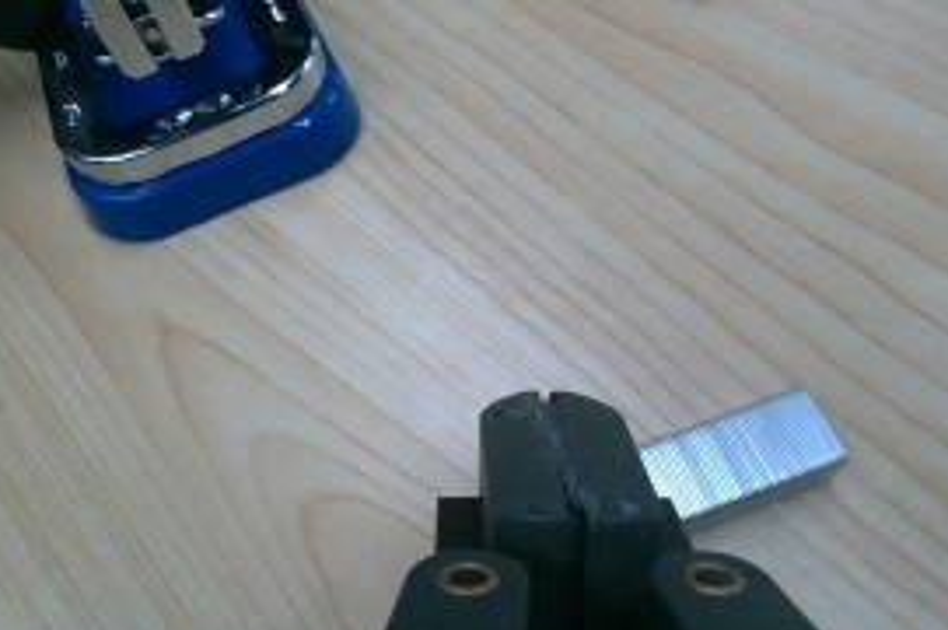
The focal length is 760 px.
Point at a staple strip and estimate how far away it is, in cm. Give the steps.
Location: (750, 453)
Edges: (729, 416), (758, 494)
Apparent size = √((758 - 729)² + (494 - 416)²) = 83 px
Actual size ≈ 1.2 cm
Distance = focal length × actual size / apparent size = 760 × 1.2 / 83 = 11.0 cm
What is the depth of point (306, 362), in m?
0.13
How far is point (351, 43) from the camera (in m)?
0.17
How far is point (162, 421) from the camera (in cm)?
12.9
